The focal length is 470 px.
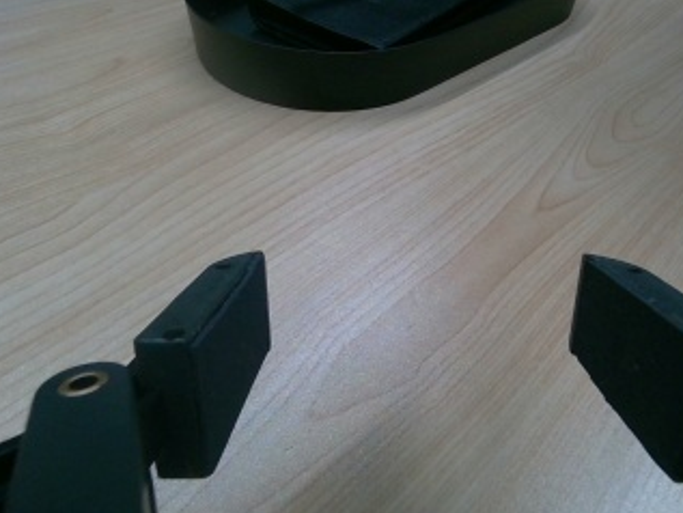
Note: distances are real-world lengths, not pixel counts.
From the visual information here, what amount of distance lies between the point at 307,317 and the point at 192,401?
91mm

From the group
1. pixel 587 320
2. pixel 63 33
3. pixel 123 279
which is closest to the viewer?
pixel 587 320

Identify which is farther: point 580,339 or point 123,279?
point 123,279

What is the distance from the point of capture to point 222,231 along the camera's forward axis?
0.18 m

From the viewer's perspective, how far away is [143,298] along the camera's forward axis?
164 millimetres

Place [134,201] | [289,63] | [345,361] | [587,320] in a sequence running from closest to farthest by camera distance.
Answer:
[587,320], [345,361], [134,201], [289,63]

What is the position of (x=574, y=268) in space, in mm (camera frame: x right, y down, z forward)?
(90, 5, 174)

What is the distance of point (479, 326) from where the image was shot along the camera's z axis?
0.515ft

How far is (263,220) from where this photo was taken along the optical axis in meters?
0.19

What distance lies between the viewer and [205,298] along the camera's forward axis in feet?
0.26

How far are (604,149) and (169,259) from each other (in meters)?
0.21

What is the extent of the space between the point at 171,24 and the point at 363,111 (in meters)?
0.14

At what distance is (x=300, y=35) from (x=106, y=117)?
110mm

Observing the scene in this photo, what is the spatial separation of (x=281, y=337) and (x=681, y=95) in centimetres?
27.2

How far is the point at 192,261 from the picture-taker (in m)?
0.17

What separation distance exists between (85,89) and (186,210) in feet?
0.36

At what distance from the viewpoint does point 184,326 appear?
0.07m

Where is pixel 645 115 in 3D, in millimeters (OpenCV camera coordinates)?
(168, -78, 244)

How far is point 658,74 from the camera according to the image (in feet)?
0.90

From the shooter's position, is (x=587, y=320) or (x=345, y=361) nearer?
(x=587, y=320)

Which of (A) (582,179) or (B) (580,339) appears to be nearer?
(B) (580,339)

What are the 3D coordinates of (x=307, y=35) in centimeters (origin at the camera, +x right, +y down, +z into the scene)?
(-1.9, -12.2, 26.0)

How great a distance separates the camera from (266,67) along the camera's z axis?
22.6cm
